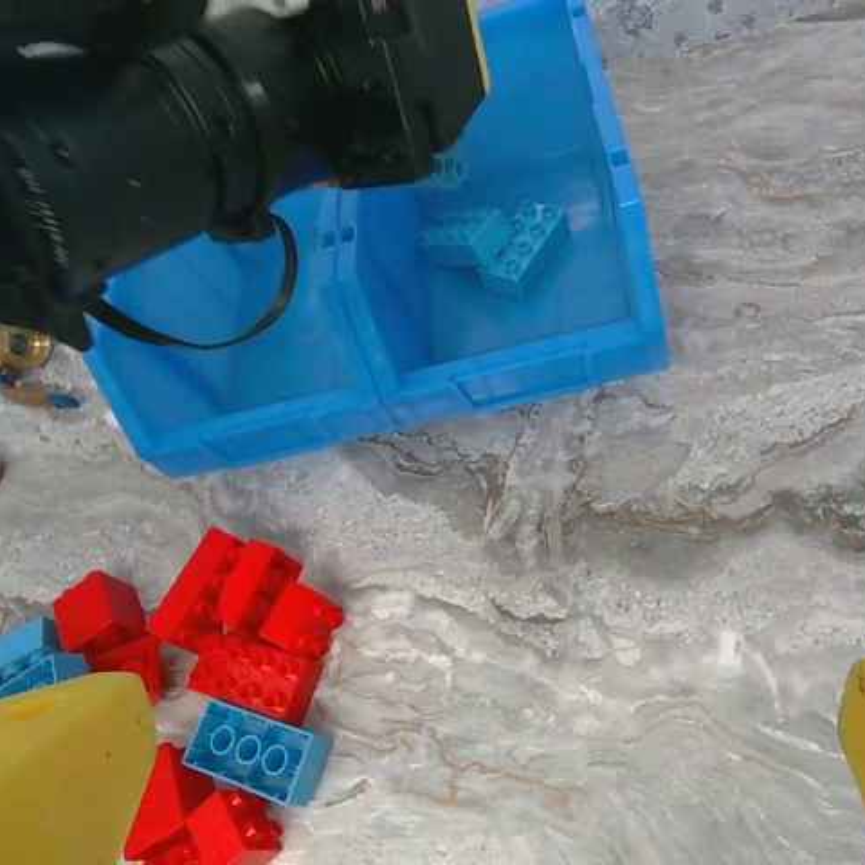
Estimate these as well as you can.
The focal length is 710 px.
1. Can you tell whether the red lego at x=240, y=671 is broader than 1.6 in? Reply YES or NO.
NO
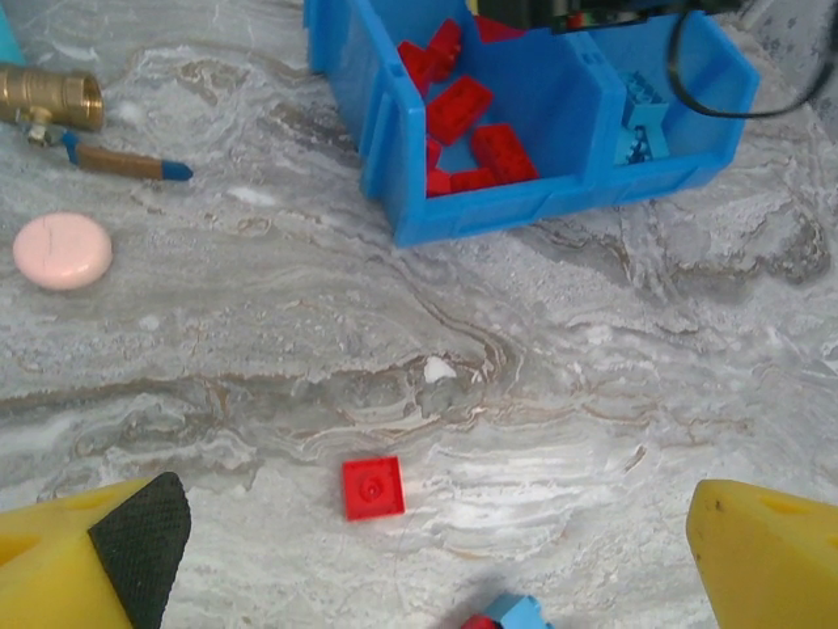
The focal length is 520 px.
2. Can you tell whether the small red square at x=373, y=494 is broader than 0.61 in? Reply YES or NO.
YES
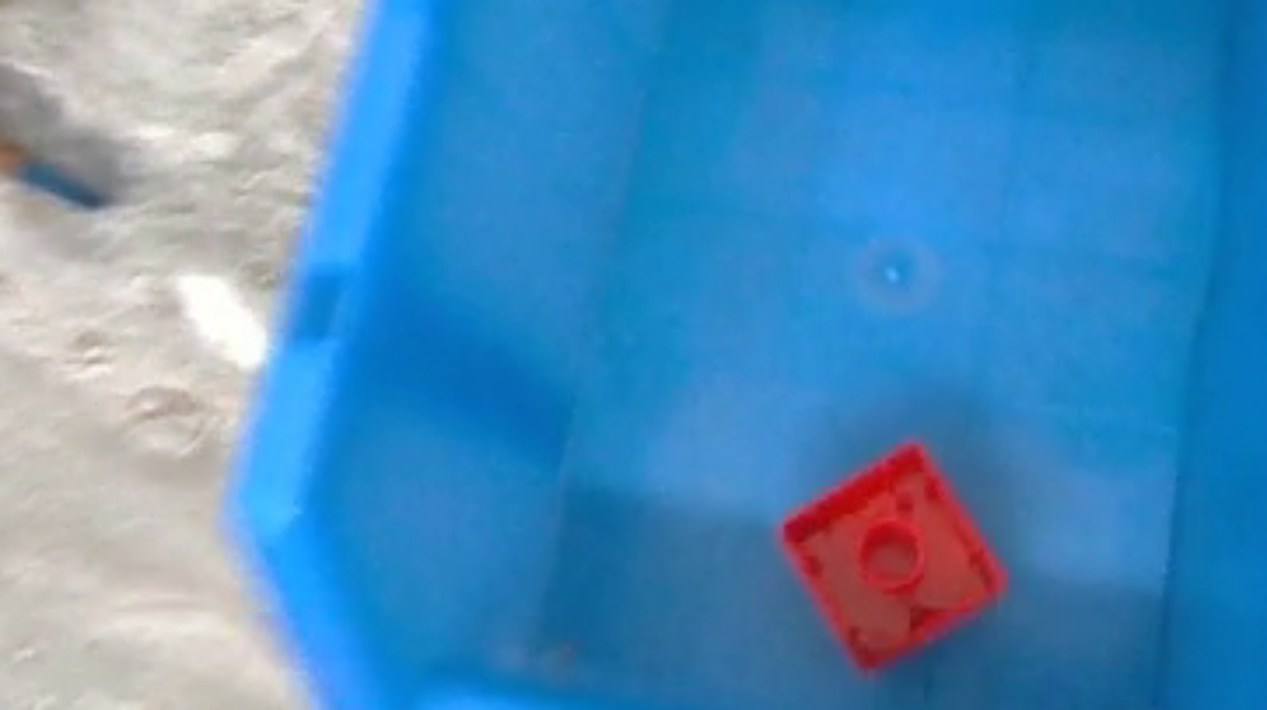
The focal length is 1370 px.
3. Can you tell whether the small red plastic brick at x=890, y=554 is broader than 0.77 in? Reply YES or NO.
YES
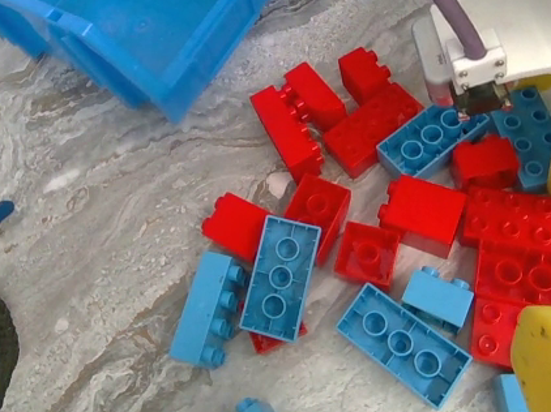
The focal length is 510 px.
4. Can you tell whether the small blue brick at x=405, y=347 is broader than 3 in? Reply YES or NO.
NO
